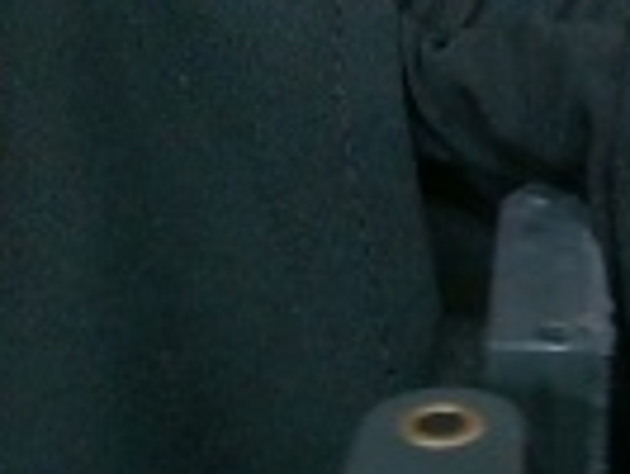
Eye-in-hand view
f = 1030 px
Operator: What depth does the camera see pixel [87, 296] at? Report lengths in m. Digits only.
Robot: 0.101
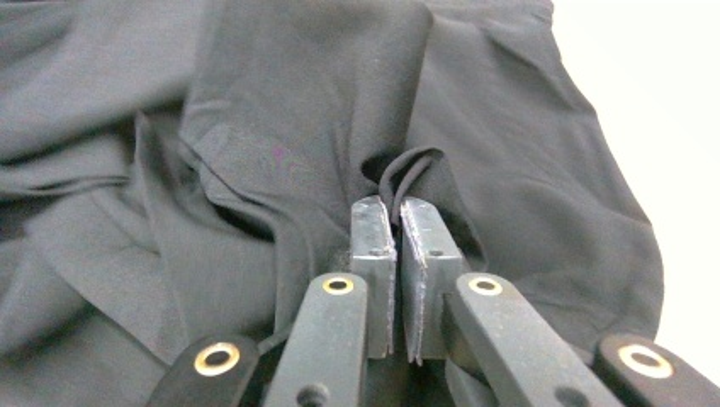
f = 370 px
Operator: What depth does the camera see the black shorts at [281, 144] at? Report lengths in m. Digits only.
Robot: 0.148
